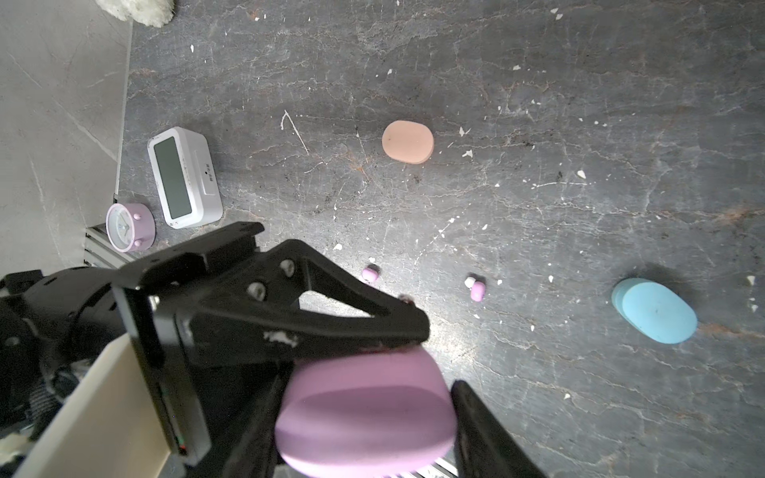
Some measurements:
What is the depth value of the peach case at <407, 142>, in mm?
303mm
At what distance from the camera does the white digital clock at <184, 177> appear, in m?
0.398m
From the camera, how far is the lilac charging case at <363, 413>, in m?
0.079m
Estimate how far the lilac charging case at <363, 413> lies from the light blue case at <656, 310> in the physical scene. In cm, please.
31.2cm
